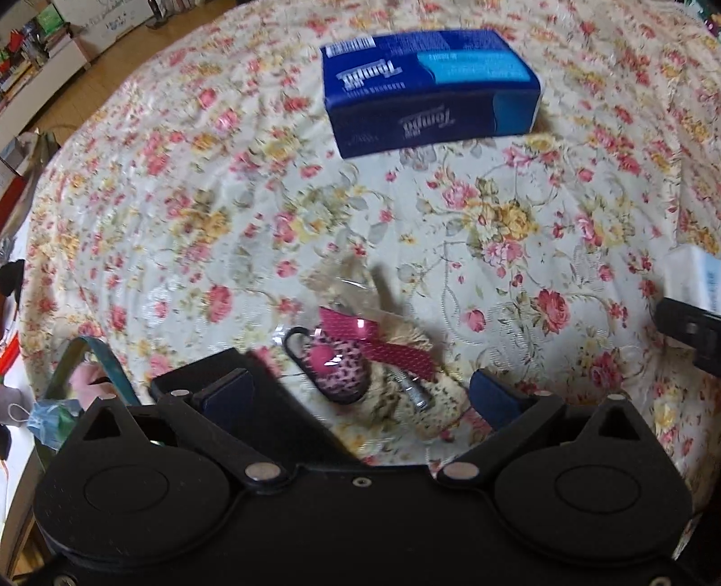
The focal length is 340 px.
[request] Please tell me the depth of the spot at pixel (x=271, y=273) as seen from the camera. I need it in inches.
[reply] 8.3 inches
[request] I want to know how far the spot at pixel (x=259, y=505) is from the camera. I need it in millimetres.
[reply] 51 millimetres
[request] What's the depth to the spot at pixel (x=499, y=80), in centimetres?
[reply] 17.8 centimetres
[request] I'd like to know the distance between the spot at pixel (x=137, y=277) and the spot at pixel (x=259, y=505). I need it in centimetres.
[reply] 24.5 centimetres
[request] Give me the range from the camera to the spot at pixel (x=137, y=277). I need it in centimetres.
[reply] 22.6 centimetres
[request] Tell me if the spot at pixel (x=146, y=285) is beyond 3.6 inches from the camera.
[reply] yes
